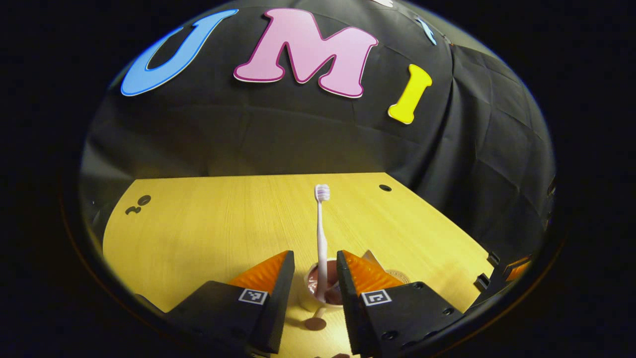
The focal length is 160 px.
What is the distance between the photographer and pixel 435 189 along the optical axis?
2.200 ft

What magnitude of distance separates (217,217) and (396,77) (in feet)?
2.283

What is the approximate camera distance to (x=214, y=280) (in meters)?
0.172

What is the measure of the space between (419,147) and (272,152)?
0.647 m

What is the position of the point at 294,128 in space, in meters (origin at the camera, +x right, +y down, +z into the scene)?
(-0.063, -0.166, 0.400)

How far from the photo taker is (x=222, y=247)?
238 mm

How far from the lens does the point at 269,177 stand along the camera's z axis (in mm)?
482

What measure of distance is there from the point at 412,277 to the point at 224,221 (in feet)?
1.409

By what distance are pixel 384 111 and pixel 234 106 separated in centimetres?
45.2

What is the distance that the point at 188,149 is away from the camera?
31.2 cm

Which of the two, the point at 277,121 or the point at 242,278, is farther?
the point at 277,121

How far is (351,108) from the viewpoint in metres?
0.410

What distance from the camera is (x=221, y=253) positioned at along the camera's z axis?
22.7 centimetres

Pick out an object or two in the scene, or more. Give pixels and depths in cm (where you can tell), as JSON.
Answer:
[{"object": "round brown coaster", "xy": [397, 273]}, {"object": "counter", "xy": [208, 223], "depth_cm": 27.5}]

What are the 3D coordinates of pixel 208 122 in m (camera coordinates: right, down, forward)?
(-0.269, -0.170, 0.297)

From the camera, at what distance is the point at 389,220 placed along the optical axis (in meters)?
0.407

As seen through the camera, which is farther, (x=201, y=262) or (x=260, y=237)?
(x=260, y=237)

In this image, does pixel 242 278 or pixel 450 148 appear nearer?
pixel 242 278
